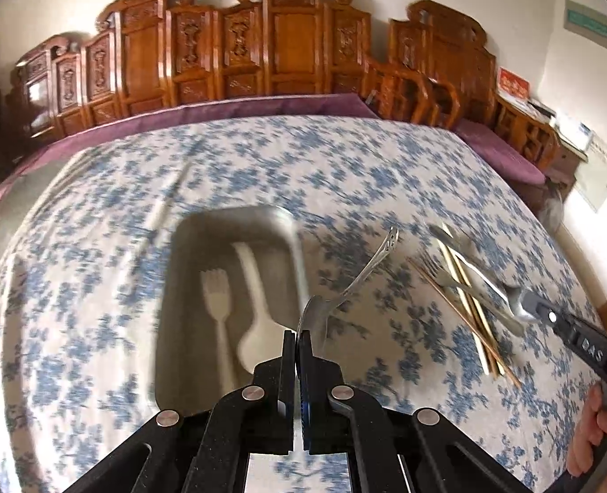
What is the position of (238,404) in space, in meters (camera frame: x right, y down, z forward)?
(-0.019, 0.045, 0.068)

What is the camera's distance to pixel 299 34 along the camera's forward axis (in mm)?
969

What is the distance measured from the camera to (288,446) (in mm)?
60

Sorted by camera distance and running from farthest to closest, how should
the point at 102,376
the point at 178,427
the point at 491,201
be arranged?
1. the point at 491,201
2. the point at 102,376
3. the point at 178,427

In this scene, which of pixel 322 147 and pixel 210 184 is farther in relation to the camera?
pixel 322 147

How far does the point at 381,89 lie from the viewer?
96.6 cm

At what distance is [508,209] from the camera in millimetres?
437

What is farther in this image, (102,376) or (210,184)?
(210,184)

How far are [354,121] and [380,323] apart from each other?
21.01 inches

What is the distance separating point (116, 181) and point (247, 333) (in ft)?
1.33

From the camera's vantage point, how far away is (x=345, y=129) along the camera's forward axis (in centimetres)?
58.0

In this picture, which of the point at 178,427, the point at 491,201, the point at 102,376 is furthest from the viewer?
the point at 491,201

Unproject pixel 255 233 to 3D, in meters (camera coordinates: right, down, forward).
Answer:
(-0.054, -0.015, 0.303)

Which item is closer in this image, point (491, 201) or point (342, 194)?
point (342, 194)

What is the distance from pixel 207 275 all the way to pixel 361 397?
8.83 inches

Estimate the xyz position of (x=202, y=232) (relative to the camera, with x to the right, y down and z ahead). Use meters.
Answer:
(-0.111, -0.017, 0.288)

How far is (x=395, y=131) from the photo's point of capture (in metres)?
0.61

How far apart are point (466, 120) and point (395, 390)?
151.4cm

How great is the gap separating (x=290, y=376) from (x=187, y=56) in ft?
4.45

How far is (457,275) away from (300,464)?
27.5cm

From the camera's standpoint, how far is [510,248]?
355 millimetres

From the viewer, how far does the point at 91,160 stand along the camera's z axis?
1.573ft

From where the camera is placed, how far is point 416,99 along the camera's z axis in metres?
0.79
